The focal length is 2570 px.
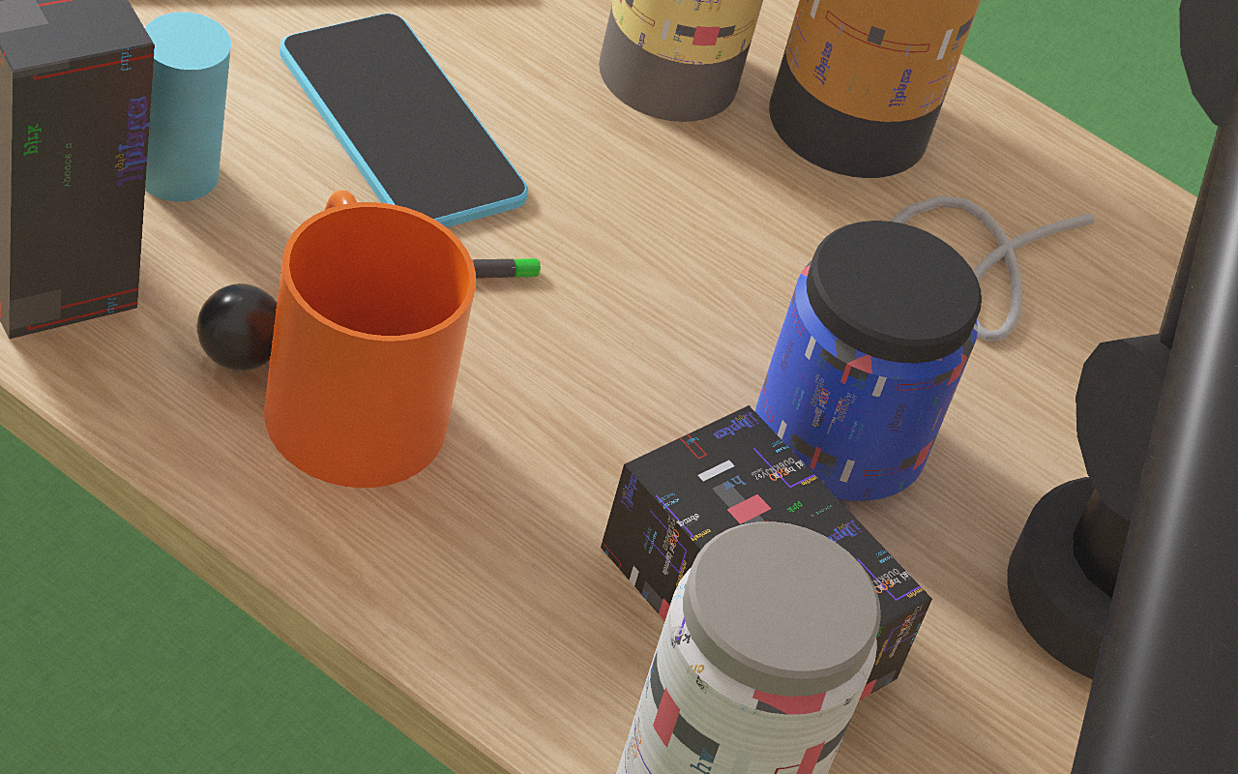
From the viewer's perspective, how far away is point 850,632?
0.951m

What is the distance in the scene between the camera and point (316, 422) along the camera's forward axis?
3.679 feet

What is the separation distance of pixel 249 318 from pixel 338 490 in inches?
3.44

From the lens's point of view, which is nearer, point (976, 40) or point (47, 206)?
point (47, 206)

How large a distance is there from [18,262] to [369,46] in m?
0.273

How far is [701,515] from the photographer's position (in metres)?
1.094

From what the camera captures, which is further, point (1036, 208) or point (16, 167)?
point (1036, 208)

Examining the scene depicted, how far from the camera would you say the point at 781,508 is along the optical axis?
1.105m

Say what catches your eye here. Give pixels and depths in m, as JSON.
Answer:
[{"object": "jar", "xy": [871, 356], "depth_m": 1.127}, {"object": "mug", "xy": [358, 379], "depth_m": 1.095}]

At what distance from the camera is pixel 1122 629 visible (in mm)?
863

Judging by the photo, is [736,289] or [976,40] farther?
[976,40]

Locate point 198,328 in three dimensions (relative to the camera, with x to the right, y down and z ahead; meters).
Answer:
(-0.190, -0.026, 1.164)

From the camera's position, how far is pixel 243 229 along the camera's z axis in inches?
48.93

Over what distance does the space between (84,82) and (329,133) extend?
0.777 ft

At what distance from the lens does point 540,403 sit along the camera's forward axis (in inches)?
47.30

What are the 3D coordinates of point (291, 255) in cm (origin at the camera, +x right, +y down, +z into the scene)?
(-14.1, -5.6, 110.9)

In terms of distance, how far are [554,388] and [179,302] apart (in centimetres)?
18.0

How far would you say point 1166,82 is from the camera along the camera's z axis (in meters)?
2.705
